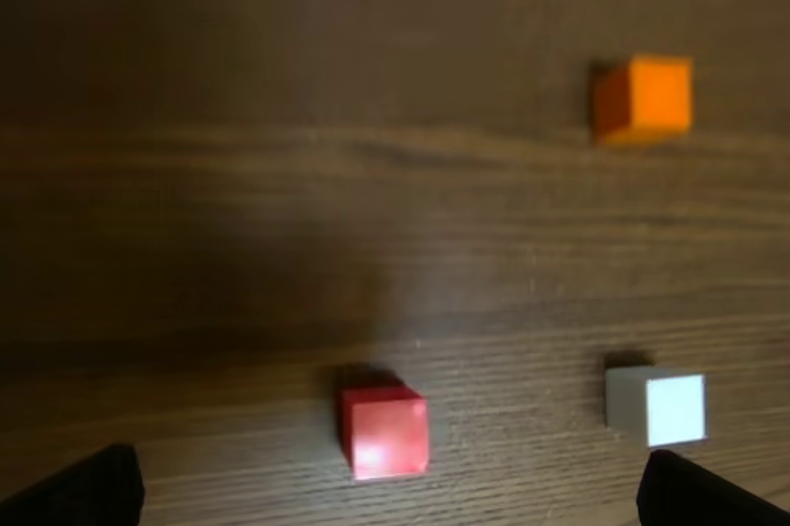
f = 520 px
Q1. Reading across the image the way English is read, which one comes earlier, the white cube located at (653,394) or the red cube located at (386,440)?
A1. the red cube

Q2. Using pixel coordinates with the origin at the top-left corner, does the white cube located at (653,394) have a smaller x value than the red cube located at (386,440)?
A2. no

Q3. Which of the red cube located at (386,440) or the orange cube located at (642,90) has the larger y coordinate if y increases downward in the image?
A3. the red cube

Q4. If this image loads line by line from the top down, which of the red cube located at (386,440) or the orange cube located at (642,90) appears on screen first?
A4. the orange cube

